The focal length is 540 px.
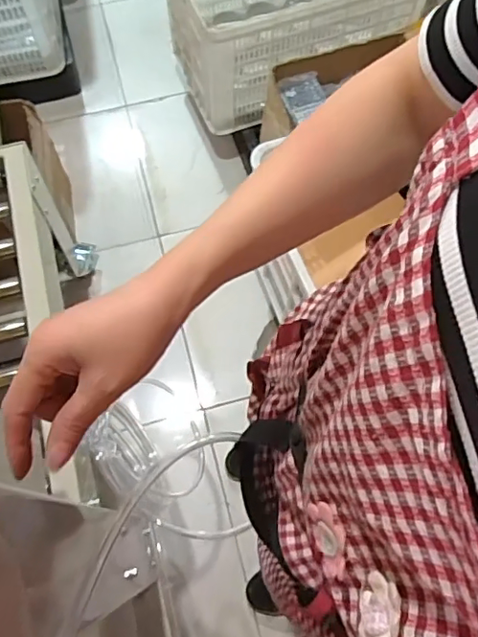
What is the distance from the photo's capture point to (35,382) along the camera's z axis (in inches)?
11.58

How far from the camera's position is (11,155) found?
3.019 ft

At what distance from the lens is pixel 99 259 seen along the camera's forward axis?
4.744 ft

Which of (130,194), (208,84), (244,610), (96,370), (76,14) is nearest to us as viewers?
(96,370)

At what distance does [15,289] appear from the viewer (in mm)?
859

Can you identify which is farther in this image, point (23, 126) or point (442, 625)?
point (23, 126)

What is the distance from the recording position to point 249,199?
32.4 cm

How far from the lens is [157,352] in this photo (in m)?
0.31

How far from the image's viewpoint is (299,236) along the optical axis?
34.8cm

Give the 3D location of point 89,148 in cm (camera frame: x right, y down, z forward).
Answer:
(-46.2, -52.3, 160.6)

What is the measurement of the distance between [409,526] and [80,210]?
1.39m

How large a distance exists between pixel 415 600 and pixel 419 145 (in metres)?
0.25

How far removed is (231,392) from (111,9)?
1444mm

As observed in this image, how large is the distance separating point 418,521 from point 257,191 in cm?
19.3

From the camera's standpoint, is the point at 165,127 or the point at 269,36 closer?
the point at 269,36

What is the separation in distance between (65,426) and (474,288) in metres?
0.22

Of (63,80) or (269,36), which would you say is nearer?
(269,36)

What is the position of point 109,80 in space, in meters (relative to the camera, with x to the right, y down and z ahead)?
(-0.431, -0.789, 1.717)

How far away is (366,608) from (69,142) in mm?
1602

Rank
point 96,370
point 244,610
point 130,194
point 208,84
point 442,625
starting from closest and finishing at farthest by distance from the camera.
point 442,625 → point 96,370 → point 244,610 → point 208,84 → point 130,194

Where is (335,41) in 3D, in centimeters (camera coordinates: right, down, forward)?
(25.1, -72.7, 138.9)

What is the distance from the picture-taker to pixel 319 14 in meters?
1.24

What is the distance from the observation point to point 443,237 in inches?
7.37
